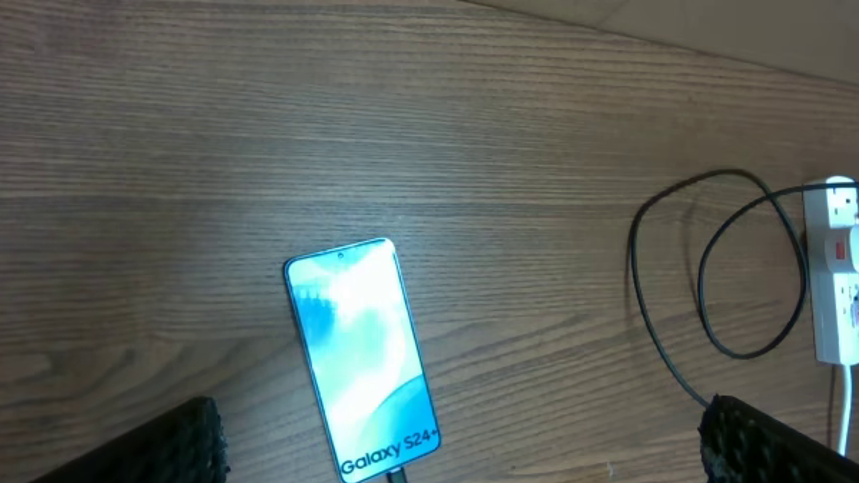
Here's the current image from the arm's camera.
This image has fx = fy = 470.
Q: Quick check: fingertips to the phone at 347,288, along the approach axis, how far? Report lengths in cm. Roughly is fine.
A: 20
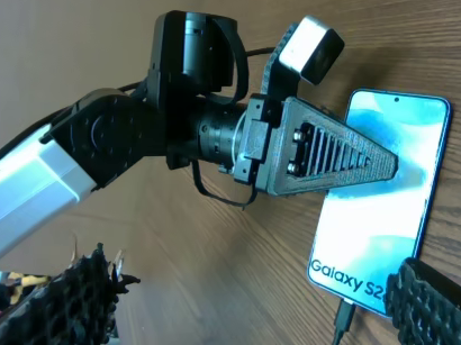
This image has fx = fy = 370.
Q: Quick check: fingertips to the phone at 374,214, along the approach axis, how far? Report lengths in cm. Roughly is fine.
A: 16
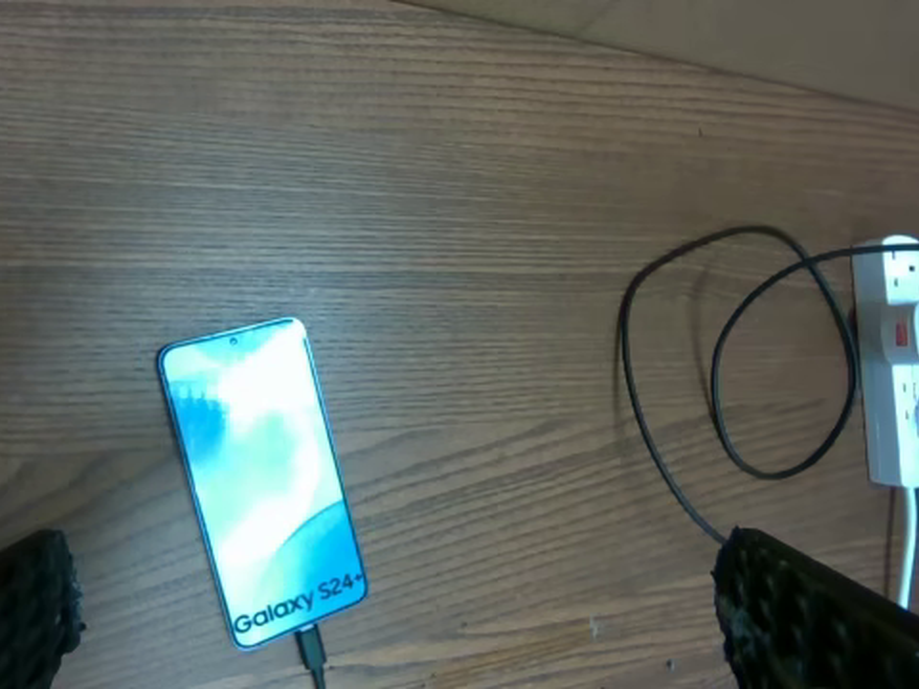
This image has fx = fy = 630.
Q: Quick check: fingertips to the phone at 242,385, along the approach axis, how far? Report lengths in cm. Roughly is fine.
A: 20
